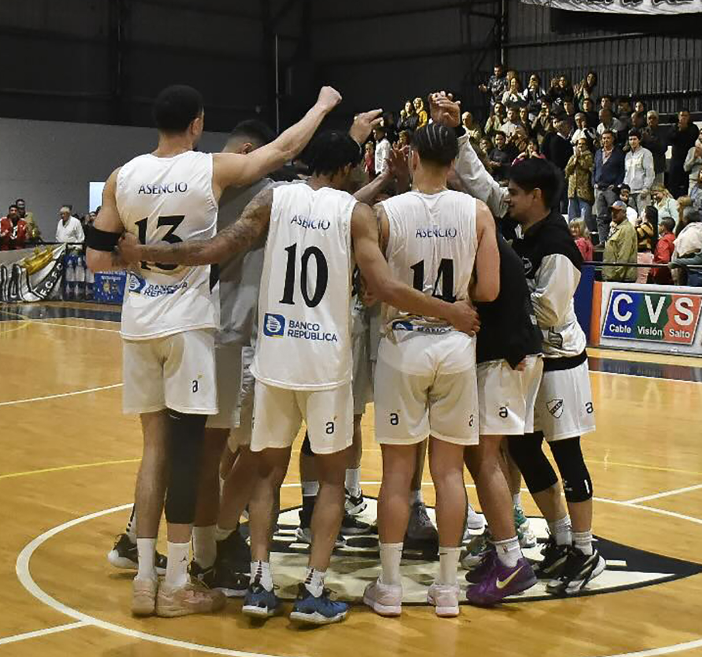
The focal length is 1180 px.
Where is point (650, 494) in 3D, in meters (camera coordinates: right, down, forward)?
(2.04, 1.13, 8.02)

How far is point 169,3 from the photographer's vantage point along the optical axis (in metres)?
30.9

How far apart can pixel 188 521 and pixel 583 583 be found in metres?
2.02

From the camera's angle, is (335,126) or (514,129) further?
(335,126)

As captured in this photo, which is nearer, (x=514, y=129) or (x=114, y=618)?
(x=114, y=618)

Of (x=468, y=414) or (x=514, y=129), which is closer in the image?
(x=468, y=414)

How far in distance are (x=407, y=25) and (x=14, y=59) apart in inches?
388

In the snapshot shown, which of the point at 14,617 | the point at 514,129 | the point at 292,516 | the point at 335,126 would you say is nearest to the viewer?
the point at 14,617

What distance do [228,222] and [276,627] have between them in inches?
78.0

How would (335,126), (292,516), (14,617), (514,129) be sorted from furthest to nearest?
(335,126) → (514,129) → (292,516) → (14,617)

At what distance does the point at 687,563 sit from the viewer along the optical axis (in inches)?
251

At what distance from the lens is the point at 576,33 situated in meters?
25.8

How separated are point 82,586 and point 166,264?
1696 mm

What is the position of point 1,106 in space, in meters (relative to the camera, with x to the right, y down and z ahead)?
(-8.46, -5.38, 28.59)

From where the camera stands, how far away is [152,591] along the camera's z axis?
5449 mm

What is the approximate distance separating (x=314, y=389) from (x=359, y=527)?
1881 millimetres

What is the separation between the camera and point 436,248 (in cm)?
548

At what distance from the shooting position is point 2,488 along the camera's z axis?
7.97m

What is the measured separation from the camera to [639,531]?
23.1ft

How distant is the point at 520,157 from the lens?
1812cm

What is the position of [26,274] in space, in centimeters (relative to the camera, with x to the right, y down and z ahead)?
(-656, -109, 2389)

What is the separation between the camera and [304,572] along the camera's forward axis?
6.17 meters

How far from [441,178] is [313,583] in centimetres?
196
